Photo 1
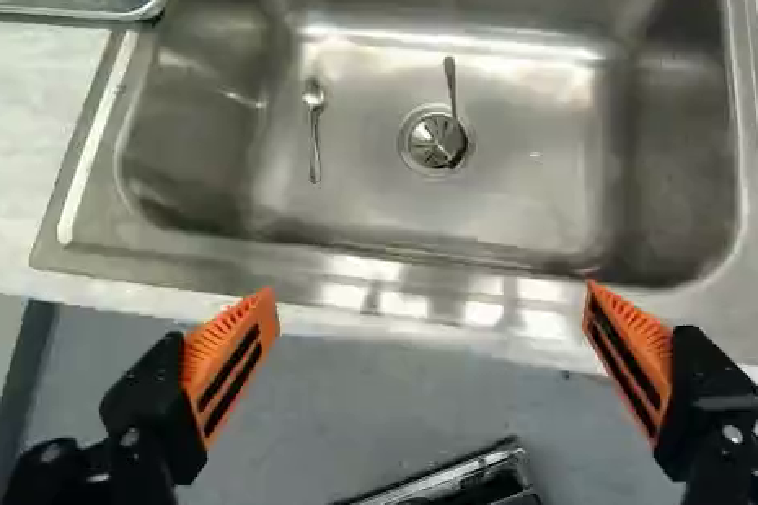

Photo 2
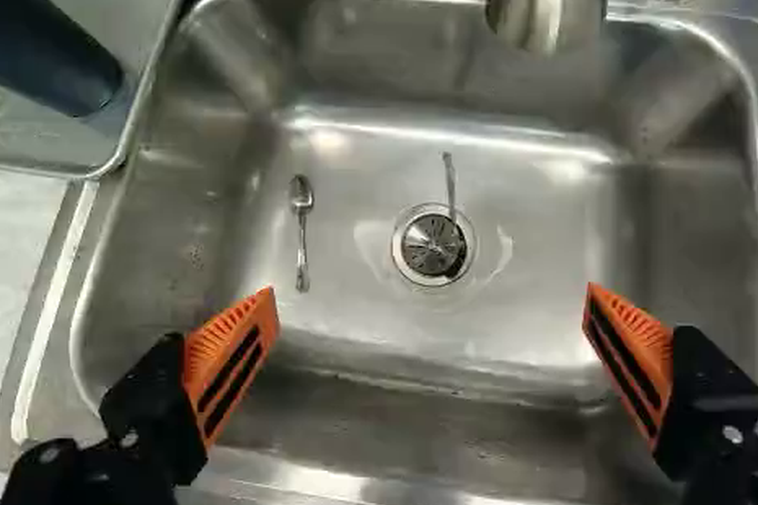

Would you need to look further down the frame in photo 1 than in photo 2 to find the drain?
no
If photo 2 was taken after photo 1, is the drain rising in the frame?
no
